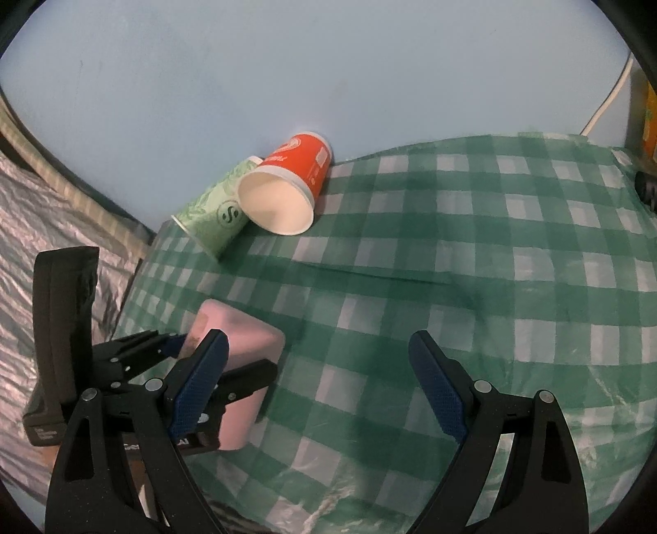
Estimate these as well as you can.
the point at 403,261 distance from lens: 0.200 meters.
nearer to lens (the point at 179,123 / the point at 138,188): The point at 179,123.
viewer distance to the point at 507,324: 0.135 meters.
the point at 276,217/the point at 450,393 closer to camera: The point at 450,393.
